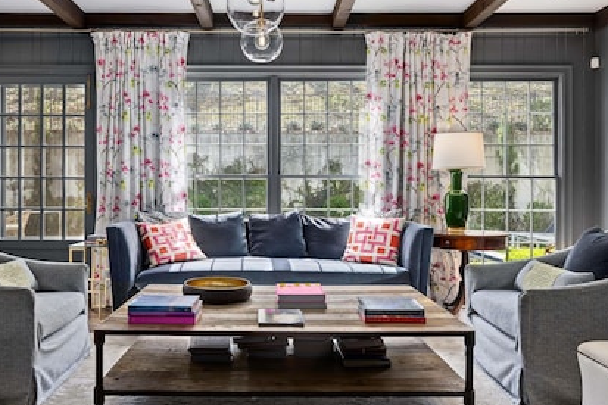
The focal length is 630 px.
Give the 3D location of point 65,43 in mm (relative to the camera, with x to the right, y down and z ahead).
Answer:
(-2186, -1456, 5628)

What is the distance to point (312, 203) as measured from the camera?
230 inches

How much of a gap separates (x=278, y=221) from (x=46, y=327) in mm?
2436

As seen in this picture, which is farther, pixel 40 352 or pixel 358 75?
pixel 358 75

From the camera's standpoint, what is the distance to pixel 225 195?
5.79 meters

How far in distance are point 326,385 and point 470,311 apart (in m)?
1.48

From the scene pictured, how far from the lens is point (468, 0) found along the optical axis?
5257 millimetres

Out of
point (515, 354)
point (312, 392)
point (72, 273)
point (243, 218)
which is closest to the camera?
point (312, 392)

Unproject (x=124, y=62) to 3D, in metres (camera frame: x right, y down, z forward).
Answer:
(-1.60, -1.24, 5.48)

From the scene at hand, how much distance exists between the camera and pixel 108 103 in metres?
5.46

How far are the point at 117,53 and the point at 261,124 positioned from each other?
4.70 feet

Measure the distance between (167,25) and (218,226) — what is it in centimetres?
192

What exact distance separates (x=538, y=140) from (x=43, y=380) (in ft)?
15.7

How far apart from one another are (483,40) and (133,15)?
3.18m

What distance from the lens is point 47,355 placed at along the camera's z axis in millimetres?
3007

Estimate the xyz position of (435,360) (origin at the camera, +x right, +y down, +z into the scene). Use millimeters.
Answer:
(637, 769, 3089)

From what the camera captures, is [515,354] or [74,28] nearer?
[515,354]

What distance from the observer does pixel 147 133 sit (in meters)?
5.48

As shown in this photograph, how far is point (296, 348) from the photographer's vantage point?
125 inches

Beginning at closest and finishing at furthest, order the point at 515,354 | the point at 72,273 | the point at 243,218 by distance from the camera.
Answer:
the point at 515,354 < the point at 72,273 < the point at 243,218

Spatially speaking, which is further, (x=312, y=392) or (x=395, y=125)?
(x=395, y=125)

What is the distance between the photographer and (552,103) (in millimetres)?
5930

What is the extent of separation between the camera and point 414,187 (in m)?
5.57
